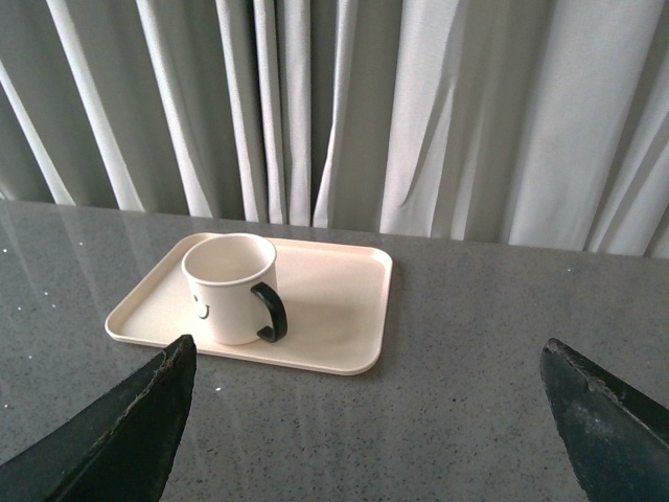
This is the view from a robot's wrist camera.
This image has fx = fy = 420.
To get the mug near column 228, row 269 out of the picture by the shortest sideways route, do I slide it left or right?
left
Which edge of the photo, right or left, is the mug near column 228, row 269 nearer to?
left
